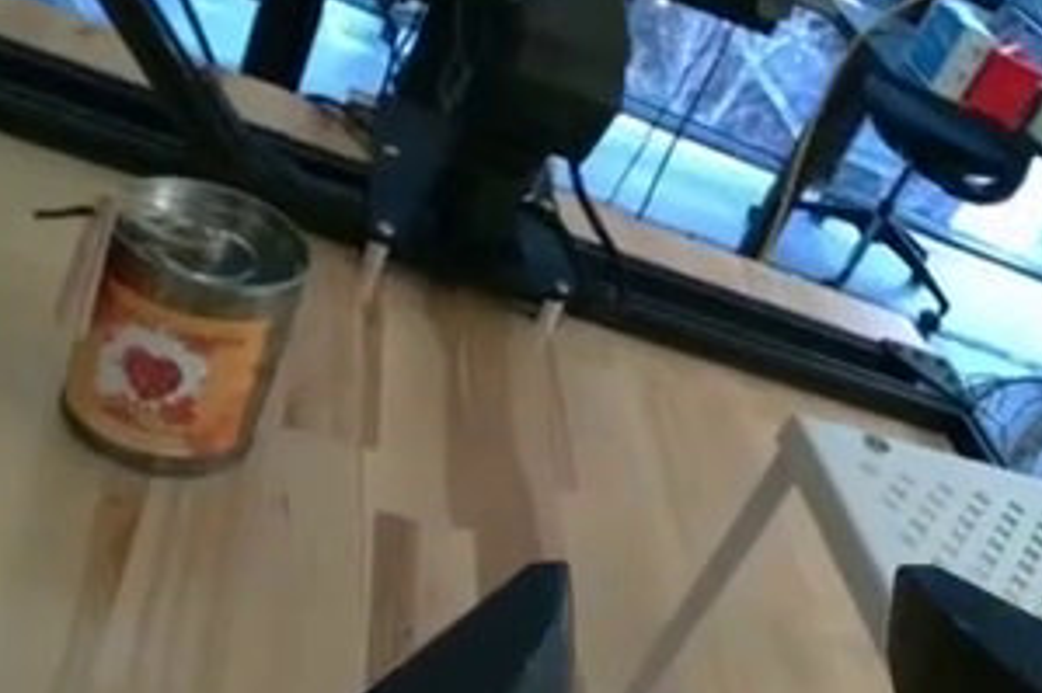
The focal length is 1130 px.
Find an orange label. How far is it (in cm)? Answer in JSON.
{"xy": [162, 377], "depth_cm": 41.3}
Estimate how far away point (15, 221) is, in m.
0.524
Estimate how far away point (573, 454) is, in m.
0.578
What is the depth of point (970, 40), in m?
2.286
